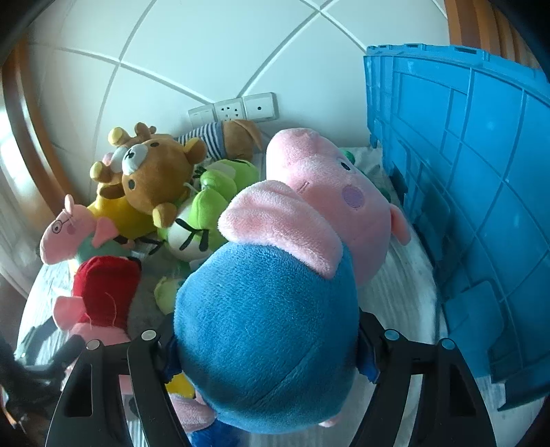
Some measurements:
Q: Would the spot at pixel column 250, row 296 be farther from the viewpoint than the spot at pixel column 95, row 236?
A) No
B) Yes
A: A
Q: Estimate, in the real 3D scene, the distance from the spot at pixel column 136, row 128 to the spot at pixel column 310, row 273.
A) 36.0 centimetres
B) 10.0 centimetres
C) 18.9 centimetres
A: A
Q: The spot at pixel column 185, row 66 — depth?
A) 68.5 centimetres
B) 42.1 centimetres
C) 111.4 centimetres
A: B
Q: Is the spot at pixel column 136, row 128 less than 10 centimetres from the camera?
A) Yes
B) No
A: B
